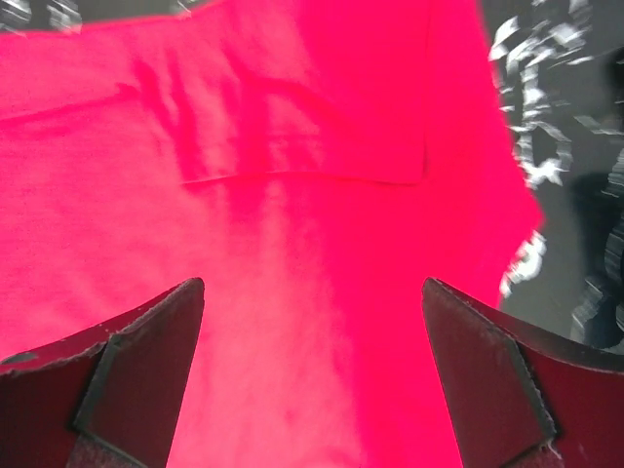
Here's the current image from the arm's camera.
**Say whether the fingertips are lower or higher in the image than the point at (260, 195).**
Lower

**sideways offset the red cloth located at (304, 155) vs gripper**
Left by 5 millimeters

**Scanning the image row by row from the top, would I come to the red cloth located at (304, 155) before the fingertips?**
Yes

